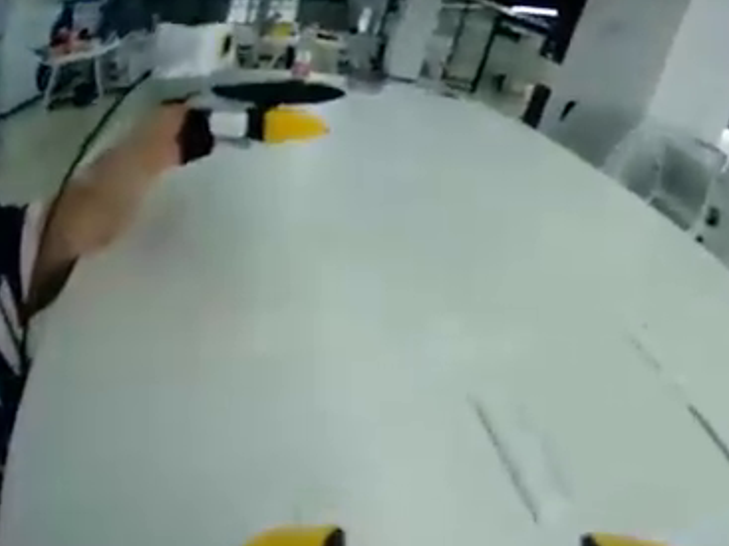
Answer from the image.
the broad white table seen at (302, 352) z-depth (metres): 0.295
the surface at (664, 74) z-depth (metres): 1.979
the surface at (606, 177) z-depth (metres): 1.037
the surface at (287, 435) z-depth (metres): 0.235
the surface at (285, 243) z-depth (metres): 0.415
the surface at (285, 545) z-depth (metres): 0.087
